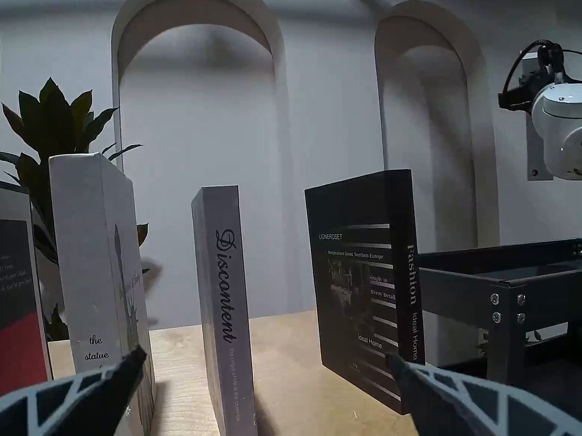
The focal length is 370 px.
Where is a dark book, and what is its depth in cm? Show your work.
Pixel: (359, 218)
Edge pixels: (357, 177), (376, 398)
Size in the image = sqrt((376 - 357)^2 + (398 - 177)^2) = 222 px
Physical size: about 24.6 cm
Distance from the camera = focal length * physical size / size in the image = 370 * 24.6 / 222 = 41.0 cm
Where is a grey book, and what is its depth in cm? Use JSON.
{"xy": [219, 250], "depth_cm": 30.3}
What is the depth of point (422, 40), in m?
2.094
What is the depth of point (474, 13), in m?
1.970
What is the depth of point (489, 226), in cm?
214.8
